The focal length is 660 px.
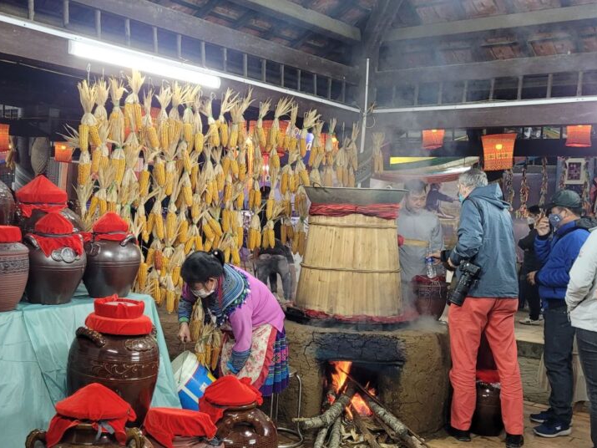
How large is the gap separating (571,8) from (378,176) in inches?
113

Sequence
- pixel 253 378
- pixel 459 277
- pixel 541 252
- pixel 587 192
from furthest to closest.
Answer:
pixel 587 192 > pixel 541 252 > pixel 459 277 > pixel 253 378

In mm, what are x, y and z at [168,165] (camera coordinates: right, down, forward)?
(-1005, -447, 5039)

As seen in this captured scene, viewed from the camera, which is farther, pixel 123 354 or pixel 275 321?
pixel 275 321

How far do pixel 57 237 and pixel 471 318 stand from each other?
302 centimetres

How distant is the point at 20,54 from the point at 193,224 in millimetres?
1832

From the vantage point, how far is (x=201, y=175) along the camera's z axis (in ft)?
17.5

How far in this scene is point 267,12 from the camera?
607 centimetres

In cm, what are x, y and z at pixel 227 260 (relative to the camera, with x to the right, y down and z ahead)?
(-61, 31, 567)

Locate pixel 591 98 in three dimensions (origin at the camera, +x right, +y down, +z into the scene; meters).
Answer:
(2.79, -1.20, 6.45)

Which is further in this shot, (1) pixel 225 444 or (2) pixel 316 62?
(2) pixel 316 62

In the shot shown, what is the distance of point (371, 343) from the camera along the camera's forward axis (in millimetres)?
4943

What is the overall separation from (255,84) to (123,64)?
152 centimetres

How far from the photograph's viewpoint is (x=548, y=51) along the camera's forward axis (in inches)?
272

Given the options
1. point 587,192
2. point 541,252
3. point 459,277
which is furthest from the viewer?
point 587,192

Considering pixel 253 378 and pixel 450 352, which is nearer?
pixel 253 378

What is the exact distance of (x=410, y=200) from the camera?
703 cm

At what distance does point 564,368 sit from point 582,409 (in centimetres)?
129

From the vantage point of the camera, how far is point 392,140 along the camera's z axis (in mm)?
7695

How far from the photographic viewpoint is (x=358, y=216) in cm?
515

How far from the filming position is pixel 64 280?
363 cm

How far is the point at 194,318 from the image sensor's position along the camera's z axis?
5.21 meters

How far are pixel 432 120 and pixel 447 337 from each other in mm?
2825
